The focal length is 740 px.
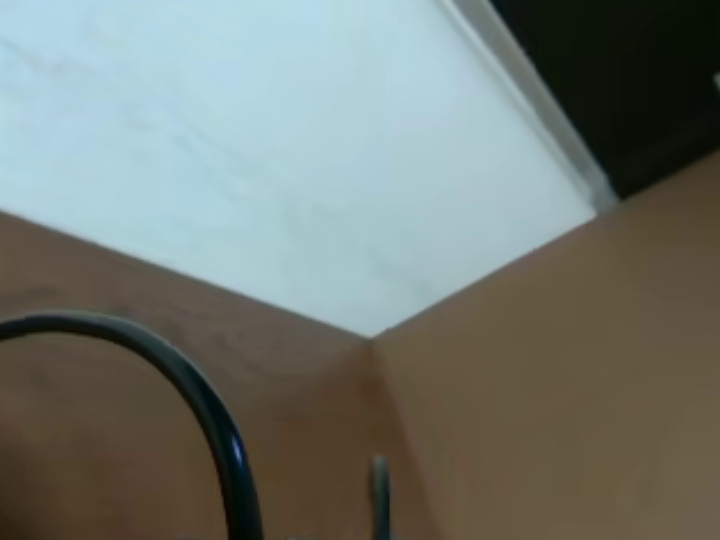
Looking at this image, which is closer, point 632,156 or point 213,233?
point 213,233

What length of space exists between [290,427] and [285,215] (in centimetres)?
23.9

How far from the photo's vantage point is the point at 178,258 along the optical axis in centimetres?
74.4

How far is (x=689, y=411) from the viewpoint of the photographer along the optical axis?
0.943 m

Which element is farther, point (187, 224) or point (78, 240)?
point (187, 224)

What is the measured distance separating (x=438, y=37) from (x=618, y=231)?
0.517 metres

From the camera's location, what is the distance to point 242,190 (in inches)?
26.85

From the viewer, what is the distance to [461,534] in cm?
101.5

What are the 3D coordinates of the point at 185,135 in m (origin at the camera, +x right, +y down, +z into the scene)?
(-0.141, -0.107, 0.586)

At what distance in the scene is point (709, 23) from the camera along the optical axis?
0.844 m

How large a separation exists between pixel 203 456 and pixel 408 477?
44.5 cm

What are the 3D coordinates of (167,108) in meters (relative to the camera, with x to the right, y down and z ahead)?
(-0.146, -0.122, 0.552)

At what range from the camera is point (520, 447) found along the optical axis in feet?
3.325

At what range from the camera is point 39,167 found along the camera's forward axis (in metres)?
0.550

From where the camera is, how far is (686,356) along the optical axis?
37.77 inches

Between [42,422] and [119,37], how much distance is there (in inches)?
10.80

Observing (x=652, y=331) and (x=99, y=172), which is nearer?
(x=99, y=172)

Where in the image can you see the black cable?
(87,331)
